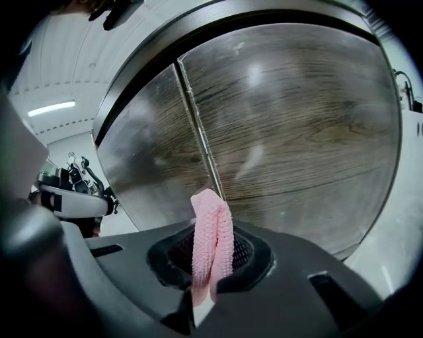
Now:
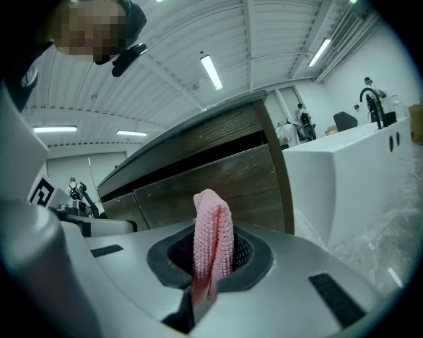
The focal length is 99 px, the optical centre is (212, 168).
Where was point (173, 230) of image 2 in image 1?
on the gripper
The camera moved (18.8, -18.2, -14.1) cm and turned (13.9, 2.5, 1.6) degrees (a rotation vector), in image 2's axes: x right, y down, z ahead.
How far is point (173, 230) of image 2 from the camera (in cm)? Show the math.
Match in image 1: it moves with the camera, so can't triangulate
Estimated depth ≈ 7.2 cm
